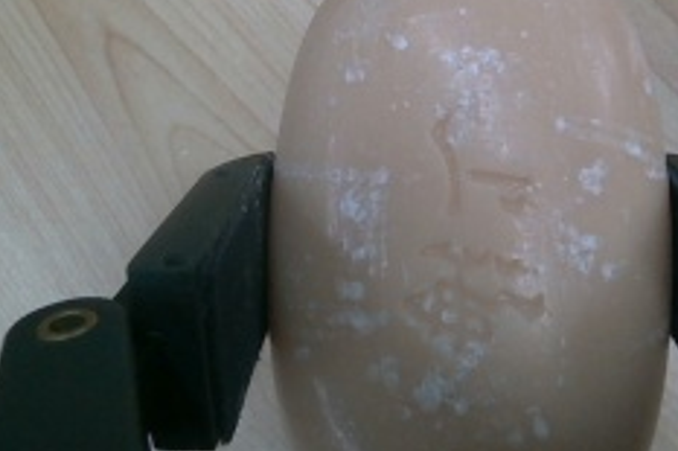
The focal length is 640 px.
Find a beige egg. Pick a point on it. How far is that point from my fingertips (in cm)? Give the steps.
Where the fingertips would meet: at (462, 202), depth ≈ 11.2 cm
Beige egg: at (469, 208), depth ≈ 7.0 cm
Ahead = object depth - fingertip depth = 7.0 - 11.2 = -4.2 cm
Right of the fingertips ≈ -0.2 cm
Down from the fingertips ≈ -0.2 cm
Total distance = √(ahead² + right² + down²) = √((-4.2)² + (-0.2)² + (-0.2)²) = 4.2 cm
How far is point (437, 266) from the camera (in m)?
0.070
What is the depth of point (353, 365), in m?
0.072
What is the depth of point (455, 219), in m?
0.070
